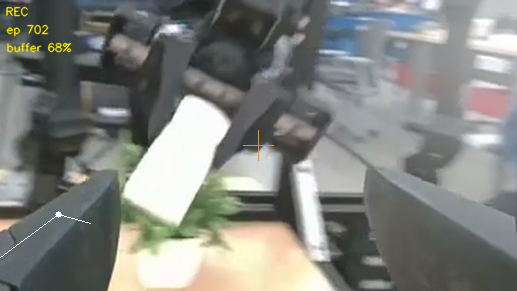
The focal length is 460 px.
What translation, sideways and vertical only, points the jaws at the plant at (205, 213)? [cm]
Left: 0.2cm and down: 22.8cm.
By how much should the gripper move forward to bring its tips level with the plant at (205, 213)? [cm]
About 32.9cm.
